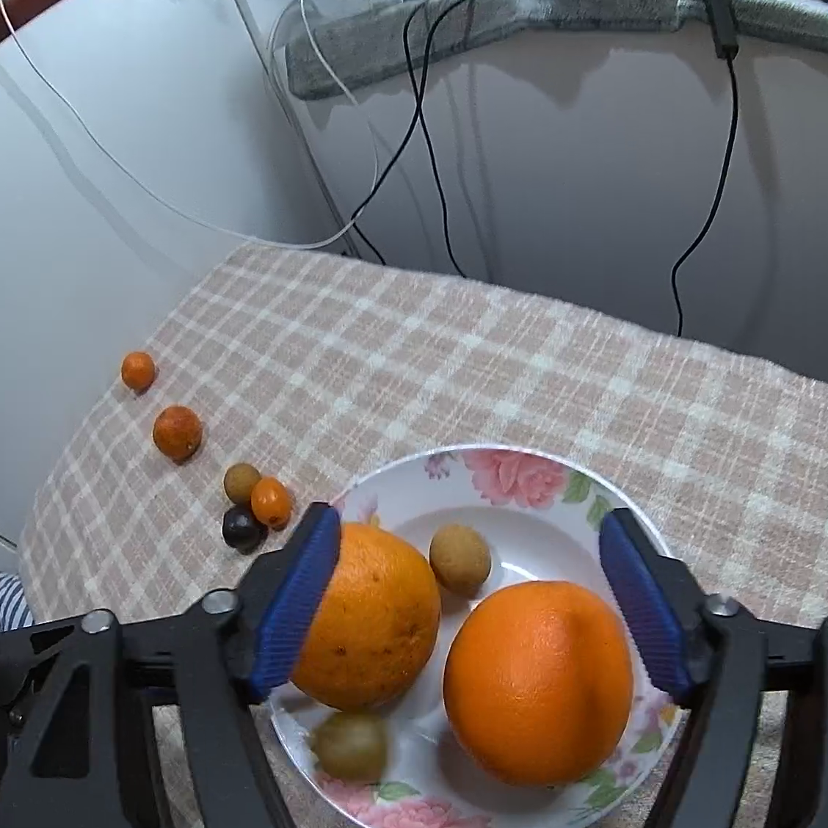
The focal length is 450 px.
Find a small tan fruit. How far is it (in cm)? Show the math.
Position in the image: (460, 553)
Edge pixels: (430, 541), (489, 576)
Span in the image = sqrt((489 - 430)^2 + (576 - 541)^2) = 69 px
Real span: about 2.9 cm
Distance from the camera = focal length * real span / span in the image = 450 * 2.9 / 69 = 18.9 cm
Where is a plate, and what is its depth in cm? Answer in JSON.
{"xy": [508, 458], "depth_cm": 19.9}
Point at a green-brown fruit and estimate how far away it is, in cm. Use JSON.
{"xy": [350, 744], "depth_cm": 12.0}
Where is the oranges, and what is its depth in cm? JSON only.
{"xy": [368, 627], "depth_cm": 13.4}
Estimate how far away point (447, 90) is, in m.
0.350
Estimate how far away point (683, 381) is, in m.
0.236
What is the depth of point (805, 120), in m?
0.198
